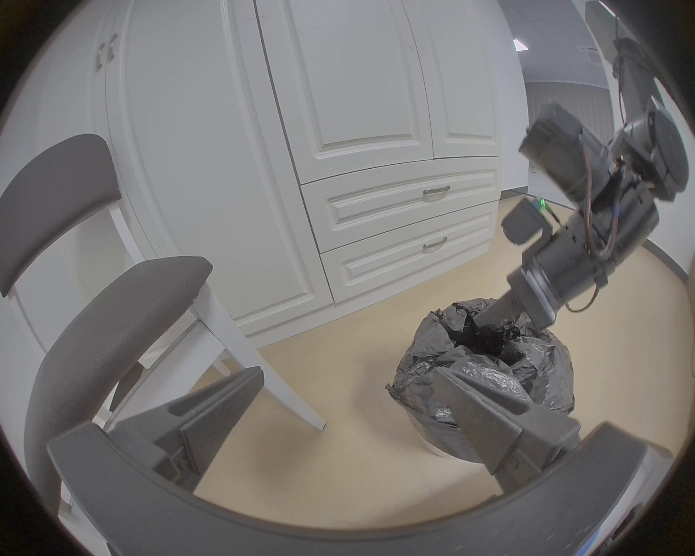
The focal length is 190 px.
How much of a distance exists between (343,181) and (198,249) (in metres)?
0.393

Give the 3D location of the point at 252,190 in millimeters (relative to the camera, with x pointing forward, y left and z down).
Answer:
(366, 211, -196)

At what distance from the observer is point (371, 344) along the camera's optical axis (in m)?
0.542

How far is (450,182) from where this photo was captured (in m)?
0.519

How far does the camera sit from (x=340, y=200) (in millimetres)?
447

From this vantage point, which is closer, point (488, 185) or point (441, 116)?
point (441, 116)

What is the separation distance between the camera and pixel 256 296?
1.631ft

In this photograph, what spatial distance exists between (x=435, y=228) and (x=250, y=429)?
2.690 feet

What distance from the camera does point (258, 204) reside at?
0.386 meters

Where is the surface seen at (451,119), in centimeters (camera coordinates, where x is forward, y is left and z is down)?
(41.5, -31.9, -48.4)

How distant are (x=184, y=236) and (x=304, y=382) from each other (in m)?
0.489

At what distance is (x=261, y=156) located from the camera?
33.8 centimetres

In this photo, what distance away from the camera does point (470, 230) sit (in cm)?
65.8

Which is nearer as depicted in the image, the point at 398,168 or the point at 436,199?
the point at 398,168

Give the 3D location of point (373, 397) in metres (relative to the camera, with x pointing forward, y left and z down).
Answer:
(0.408, -0.065, 0.290)

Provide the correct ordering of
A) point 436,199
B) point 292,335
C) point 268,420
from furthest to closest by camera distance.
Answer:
point 292,335 > point 436,199 > point 268,420

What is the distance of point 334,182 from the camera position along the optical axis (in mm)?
419

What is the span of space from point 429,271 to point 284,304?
0.546m

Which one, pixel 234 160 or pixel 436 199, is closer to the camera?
pixel 234 160

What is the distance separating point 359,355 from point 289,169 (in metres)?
0.515

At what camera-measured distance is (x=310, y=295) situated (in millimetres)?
560

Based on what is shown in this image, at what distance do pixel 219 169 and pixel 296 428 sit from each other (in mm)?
617

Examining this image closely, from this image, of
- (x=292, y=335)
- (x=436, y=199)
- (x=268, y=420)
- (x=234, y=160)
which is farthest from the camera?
(x=292, y=335)
